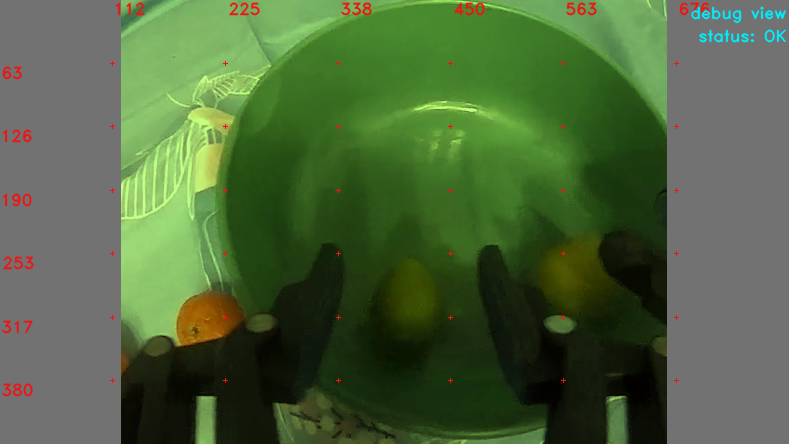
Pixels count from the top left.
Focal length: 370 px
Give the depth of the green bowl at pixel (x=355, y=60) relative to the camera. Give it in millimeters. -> 183 mm
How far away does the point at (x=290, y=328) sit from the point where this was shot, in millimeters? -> 80 mm
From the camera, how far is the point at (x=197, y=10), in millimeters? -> 302 mm
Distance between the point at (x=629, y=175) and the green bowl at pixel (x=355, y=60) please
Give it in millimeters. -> 165 mm
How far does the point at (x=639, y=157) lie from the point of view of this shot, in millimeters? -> 158 mm
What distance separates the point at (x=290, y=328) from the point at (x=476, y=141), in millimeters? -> 176 mm
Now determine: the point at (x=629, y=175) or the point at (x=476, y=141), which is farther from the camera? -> The point at (x=476, y=141)
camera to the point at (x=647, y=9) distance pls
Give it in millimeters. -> 326 mm
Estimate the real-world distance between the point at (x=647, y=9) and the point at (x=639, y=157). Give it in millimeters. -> 351 mm
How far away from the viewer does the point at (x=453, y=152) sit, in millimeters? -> 217 mm
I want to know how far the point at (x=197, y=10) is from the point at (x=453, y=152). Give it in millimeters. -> 321 mm
